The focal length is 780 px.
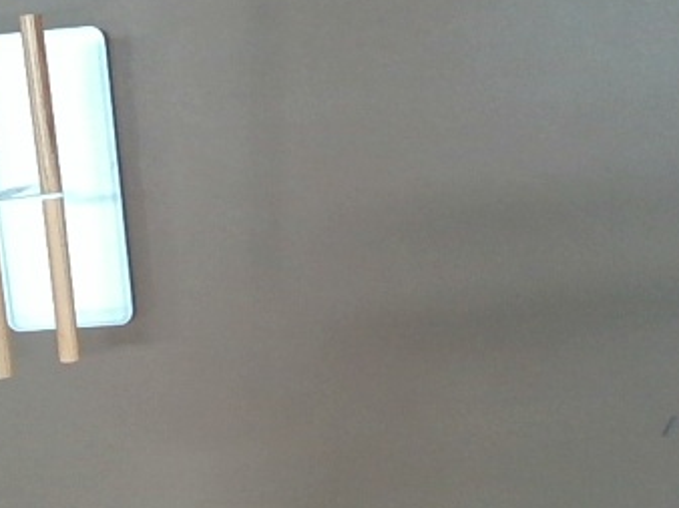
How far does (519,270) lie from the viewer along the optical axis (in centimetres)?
66.7

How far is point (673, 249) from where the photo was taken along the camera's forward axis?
678 mm

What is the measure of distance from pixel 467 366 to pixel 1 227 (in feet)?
1.308

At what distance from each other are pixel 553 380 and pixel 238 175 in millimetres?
317

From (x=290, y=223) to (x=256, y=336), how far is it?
0.324 feet

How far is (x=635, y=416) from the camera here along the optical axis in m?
0.697

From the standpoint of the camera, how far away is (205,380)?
0.652m

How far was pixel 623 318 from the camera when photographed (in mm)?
682

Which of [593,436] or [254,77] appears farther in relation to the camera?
[593,436]

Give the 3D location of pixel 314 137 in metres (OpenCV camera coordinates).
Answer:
(-0.022, -0.093, 0.632)

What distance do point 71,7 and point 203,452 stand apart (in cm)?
38.6

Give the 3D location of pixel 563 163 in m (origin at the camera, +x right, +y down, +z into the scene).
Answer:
(0.177, -0.072, 0.657)

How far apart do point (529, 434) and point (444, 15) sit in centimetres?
35.6

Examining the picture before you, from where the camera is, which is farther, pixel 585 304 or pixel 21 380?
pixel 585 304

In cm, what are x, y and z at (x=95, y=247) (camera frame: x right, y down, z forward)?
(-19.9, -0.5, 61.5)

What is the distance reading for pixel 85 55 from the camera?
0.595m

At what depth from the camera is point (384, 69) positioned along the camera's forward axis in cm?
63.1

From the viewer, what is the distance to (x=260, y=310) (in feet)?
2.127

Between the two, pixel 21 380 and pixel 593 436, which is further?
pixel 593 436

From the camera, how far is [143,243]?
24.78 inches

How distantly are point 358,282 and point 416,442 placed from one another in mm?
150
